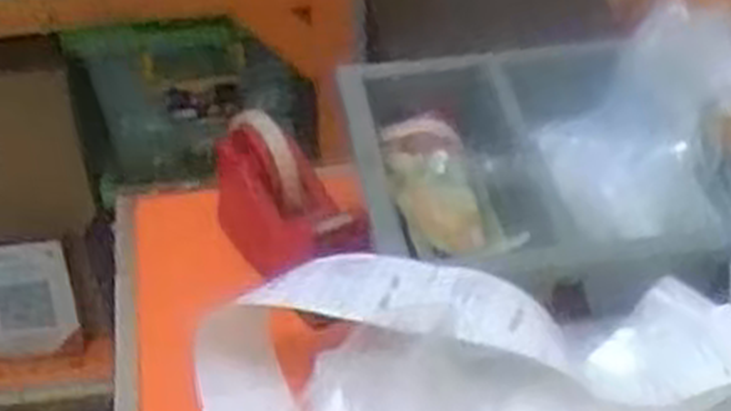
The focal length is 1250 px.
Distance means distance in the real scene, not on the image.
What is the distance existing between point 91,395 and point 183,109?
0.412 metres

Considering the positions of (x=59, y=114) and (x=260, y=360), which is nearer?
(x=260, y=360)

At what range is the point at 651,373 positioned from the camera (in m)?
0.749

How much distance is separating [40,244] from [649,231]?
87.7cm

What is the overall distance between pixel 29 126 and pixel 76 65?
0.359 feet

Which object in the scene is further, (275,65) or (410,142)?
(275,65)

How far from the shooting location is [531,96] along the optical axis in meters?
0.950

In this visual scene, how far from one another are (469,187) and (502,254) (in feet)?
0.258

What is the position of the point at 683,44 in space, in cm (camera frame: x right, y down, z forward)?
(22.0, -11.2, 87.0)

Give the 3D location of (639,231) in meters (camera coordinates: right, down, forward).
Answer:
(0.178, 0.017, 0.816)

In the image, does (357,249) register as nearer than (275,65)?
Yes

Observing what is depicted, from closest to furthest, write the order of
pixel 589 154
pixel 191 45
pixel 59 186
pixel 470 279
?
1. pixel 470 279
2. pixel 589 154
3. pixel 191 45
4. pixel 59 186

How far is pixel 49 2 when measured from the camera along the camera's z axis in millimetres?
1073

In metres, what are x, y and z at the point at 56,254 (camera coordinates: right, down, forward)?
(-0.370, 0.059, 1.485)

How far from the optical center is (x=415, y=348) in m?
0.739

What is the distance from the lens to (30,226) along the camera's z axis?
146.1cm

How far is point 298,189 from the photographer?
2.802ft

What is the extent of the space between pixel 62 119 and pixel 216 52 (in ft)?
0.638

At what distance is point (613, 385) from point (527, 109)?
11.17 inches

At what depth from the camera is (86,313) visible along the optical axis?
1.538 metres

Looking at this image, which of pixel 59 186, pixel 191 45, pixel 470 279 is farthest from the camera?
pixel 59 186

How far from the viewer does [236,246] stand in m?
0.910

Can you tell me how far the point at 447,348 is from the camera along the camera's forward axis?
73.1 centimetres
